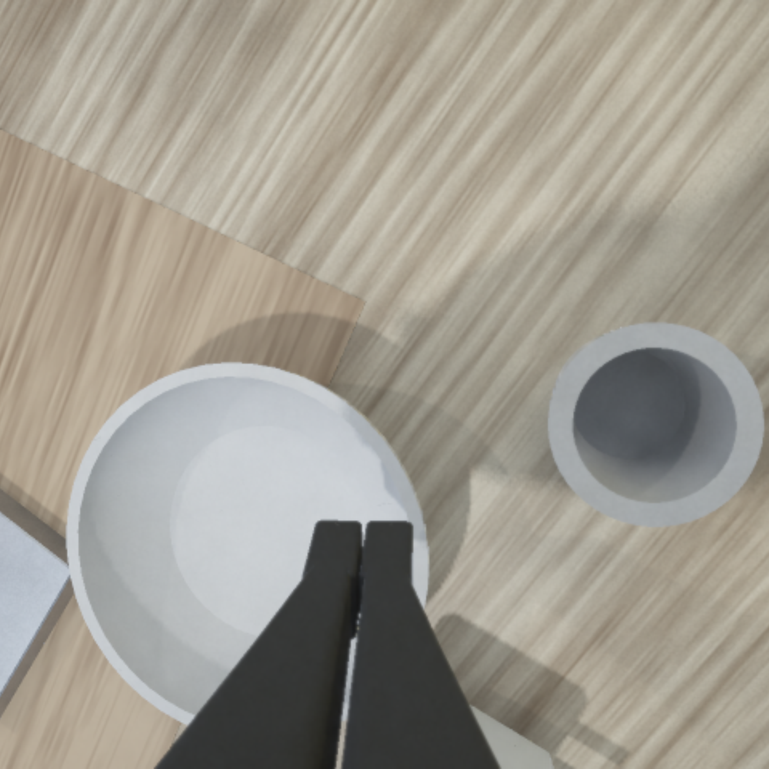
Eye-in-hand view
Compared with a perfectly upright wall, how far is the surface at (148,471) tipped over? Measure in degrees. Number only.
49
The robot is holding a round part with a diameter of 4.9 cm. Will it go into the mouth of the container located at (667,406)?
No.
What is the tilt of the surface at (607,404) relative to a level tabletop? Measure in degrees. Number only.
0
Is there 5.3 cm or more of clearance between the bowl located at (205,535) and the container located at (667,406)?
No.
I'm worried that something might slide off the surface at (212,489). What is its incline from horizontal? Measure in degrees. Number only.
0
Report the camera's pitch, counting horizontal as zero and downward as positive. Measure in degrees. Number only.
76
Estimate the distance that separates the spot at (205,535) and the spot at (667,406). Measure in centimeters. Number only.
12.8
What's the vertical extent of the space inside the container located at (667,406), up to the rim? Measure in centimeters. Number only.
3.8
